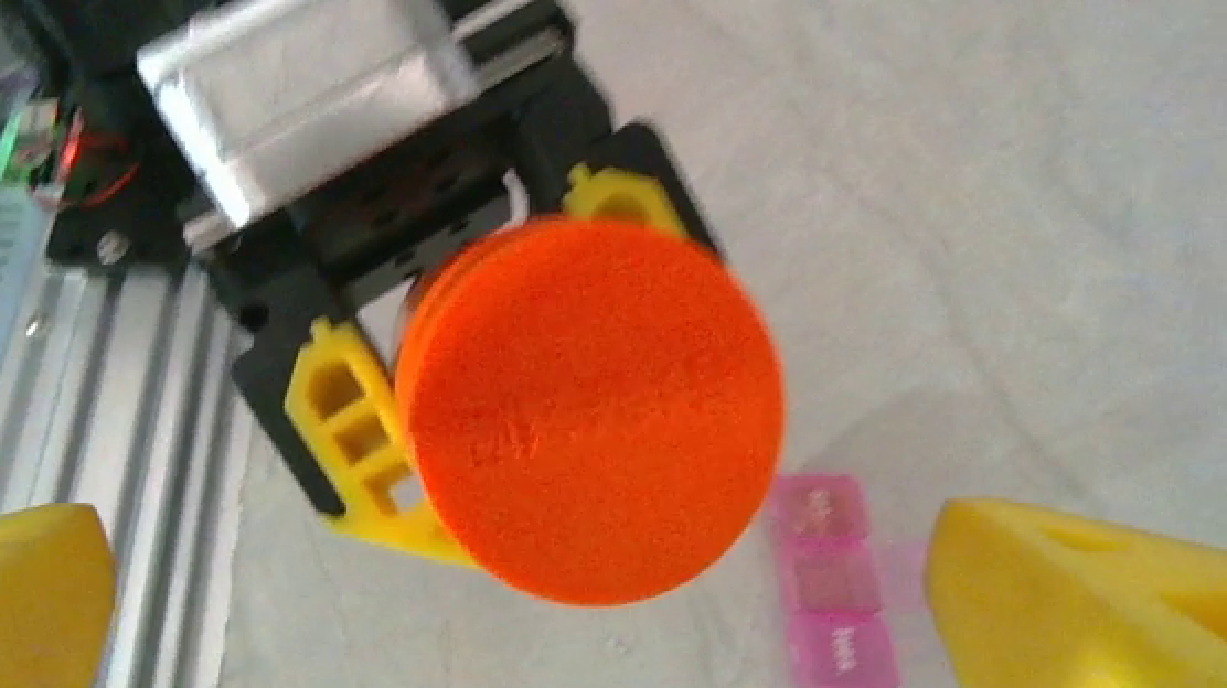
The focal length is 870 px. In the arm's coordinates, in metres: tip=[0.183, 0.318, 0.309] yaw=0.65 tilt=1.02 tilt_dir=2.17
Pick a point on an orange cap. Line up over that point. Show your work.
Orange cap: pixel (588, 380)
Going straight down, the gripper lands at: (512, 580)
Error right in the image ≈ 0.009 m
Error up in the image ≈ 0.021 m
Image right, in the arm's axes = (cos(yaw), sin(yaw)) = (cos(0.65), sin(0.65)) = (0.796, 0.605)
Image up, in the arm's axes = (-sin(yaw), cos(yaw)) = (-0.605, 0.796)
Move = error right × image right + error up × image up = 0.009 × (0.796, 0.605) + 0.021 × (-0.605, 0.796) = (-0.006, 0.022) m
New position = tip + move = (0.183, 0.318) + (-0.006, 0.022) = (0.177, 0.340) m
Length of the move = √((-0.006)² + 0.022²) = 0.023 m
Lined up to begin with (within 0.02 m)? 0.023 ≥ 0.02, so no
